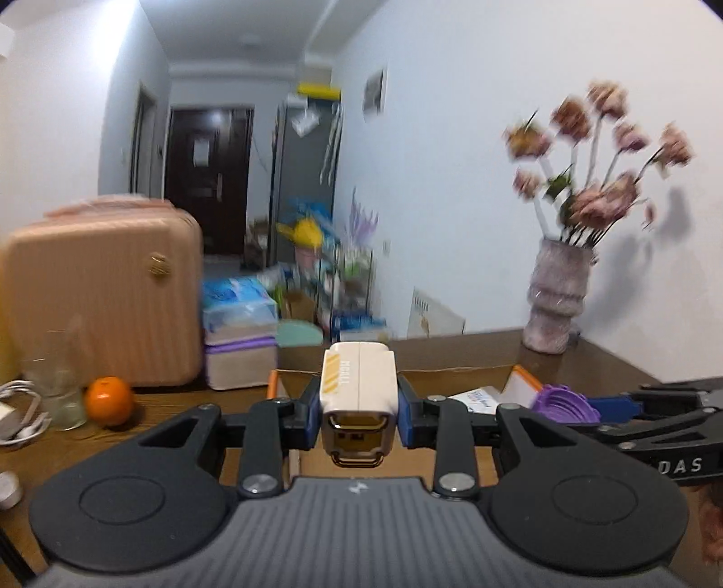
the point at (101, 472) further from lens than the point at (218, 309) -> no
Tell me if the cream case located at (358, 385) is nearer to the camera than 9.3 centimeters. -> no
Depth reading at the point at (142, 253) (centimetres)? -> roughly 33.4 centimeters
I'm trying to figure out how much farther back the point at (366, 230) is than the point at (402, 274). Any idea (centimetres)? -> roughly 43.0 centimeters
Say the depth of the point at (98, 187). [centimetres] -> roughly 182.4 centimeters
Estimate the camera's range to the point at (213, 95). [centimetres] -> roughly 358.5 centimeters
